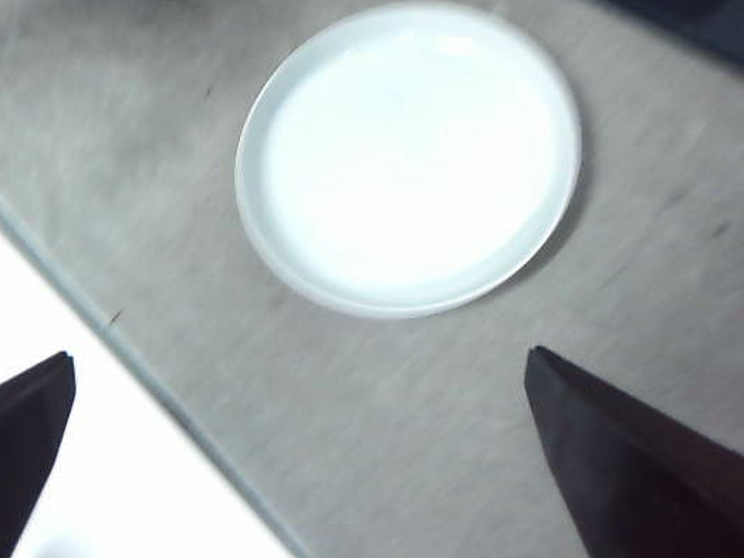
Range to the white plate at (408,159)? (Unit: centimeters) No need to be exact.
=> 36
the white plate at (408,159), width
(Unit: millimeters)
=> 186
